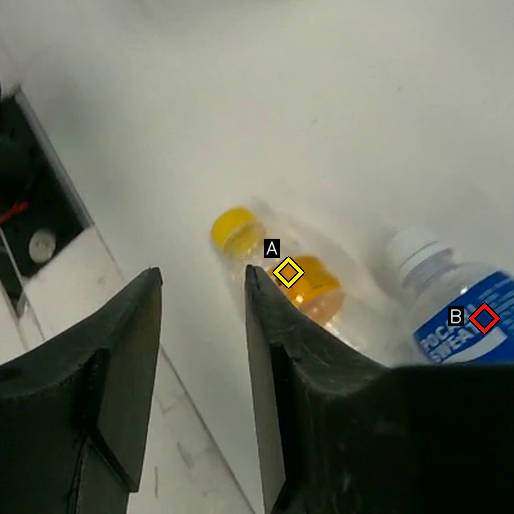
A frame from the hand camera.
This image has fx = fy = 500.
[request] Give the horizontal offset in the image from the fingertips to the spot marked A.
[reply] 1.7 in right
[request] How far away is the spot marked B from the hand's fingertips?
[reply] 5.8 in
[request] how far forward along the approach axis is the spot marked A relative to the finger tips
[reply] 2.9 in
